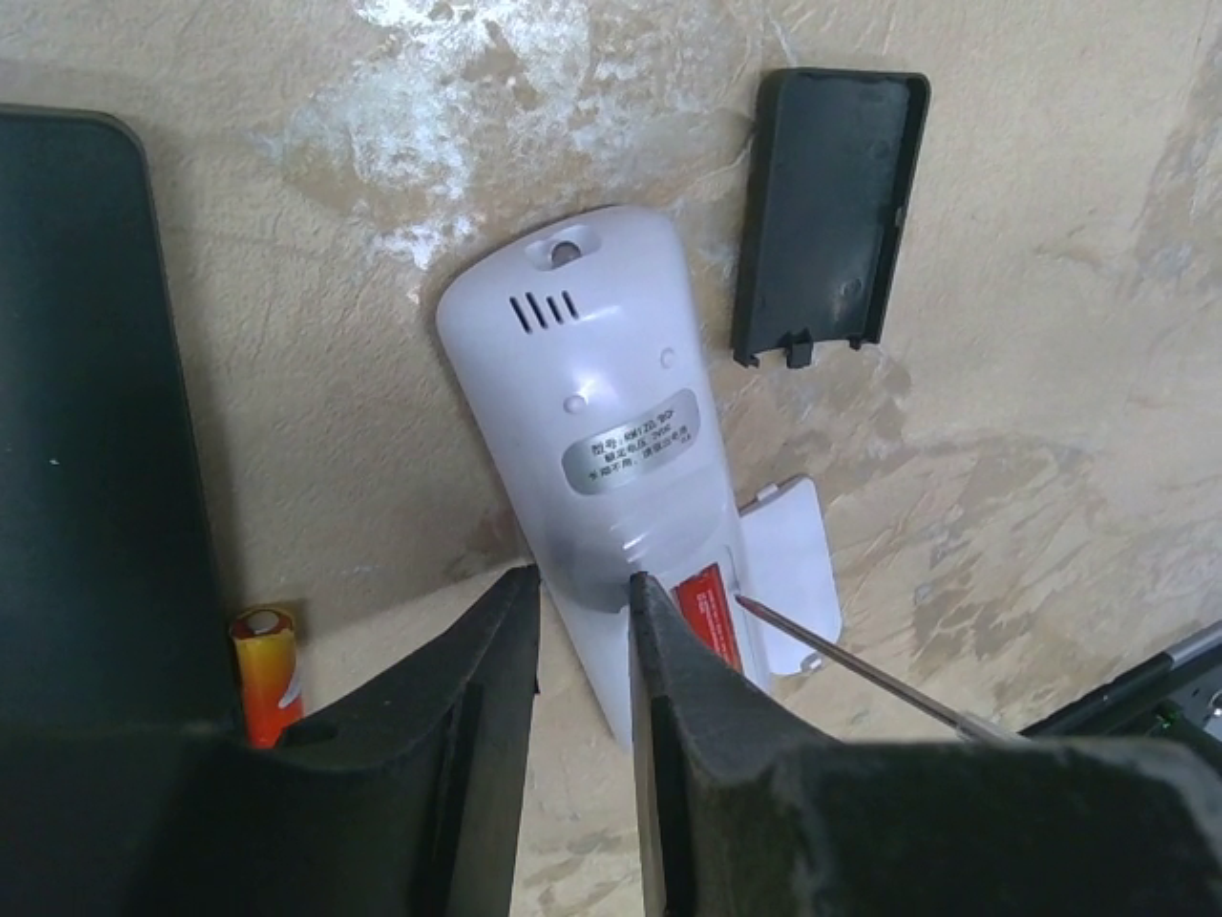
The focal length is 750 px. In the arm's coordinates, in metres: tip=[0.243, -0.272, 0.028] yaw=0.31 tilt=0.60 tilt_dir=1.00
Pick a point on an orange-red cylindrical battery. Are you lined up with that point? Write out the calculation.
Orange-red cylindrical battery: at (264, 631)
Spot straight below the gripper: (582, 587)
Offset right in the image ≈ -0.056 m
Offset up in the image ≈ 0.004 m
Image right, in the arm's axes = (cos(yaw), sin(yaw)) = (cos(0.31), sin(0.31)) = (0.952, 0.305)
Image up, in the arm's axes = (-sin(yaw), cos(yaw)) = (-0.305, 0.952)
Move = offset right · image right + offset up · image up = -0.056 · (0.952, 0.305) + 0.004 · (-0.305, 0.952) = (-0.055, -0.013) m
New position = tip + move = (0.243, -0.272) + (-0.055, -0.013) = (0.188, -0.285) m
Length of the move = √((-0.055)² + (-0.013)²) = 0.057 m
Lined up (within 0.02 m)? 0.057 ≥ 0.02, so no
